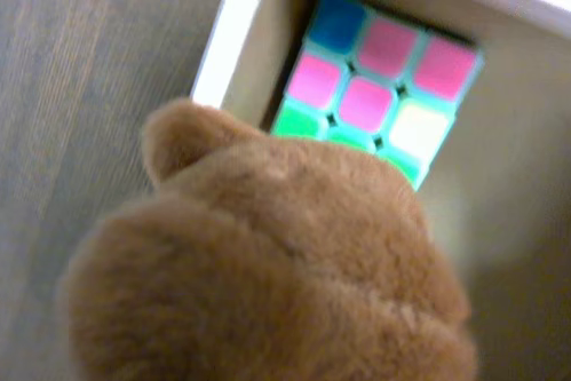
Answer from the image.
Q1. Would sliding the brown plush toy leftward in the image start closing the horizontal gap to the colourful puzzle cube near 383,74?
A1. No.

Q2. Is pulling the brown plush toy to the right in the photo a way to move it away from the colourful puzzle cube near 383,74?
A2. No.

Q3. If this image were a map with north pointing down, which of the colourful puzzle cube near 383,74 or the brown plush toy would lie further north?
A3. The brown plush toy.

